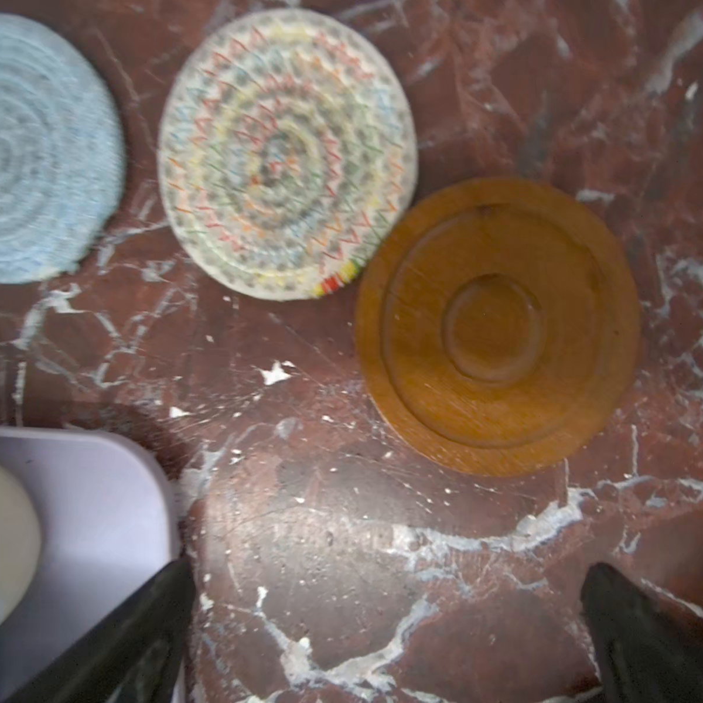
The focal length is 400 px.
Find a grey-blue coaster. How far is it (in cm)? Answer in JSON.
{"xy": [4, 137], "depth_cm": 17.1}
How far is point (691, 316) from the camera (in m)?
0.16
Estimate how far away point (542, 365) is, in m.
0.16
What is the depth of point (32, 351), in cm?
18.7
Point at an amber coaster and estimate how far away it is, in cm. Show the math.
Position in the image: (497, 330)
Edge pixels: (357, 327), (638, 327)
Span in the image = 638 − 357 = 281 px
Actual span ≈ 10.8 cm
Distance = focal length × actual span / span in the image = 400 × 10.8 / 281 = 15.4 cm
